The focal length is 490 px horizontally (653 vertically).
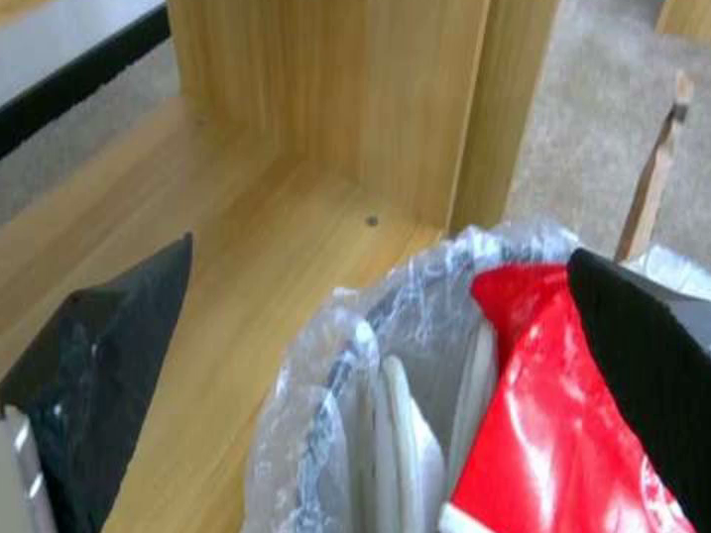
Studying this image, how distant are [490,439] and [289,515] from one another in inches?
3.08

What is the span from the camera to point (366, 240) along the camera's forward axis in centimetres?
51.9

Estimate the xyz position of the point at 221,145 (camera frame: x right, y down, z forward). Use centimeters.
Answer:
(-16.8, -11.4, 60.0)

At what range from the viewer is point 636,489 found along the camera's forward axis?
0.605 ft

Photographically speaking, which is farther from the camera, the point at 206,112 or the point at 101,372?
the point at 206,112

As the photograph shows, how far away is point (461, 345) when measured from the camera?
0.259 meters

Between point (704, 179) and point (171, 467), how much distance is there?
820mm

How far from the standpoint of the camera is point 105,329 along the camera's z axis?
85mm

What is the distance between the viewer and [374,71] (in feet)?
1.547

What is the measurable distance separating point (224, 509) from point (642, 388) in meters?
0.329

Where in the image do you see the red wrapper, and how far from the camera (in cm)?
(553, 463), 18.7 cm

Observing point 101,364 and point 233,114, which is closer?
point 101,364

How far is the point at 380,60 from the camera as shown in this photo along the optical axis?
1.520ft

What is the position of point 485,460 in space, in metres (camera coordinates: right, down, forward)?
(0.048, 0.054, 0.180)

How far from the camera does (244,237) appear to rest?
20.40 inches

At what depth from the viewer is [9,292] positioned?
0.461 metres

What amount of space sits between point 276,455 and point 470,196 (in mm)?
453

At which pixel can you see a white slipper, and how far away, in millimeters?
(404, 463), 189 millimeters

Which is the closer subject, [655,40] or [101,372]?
[101,372]
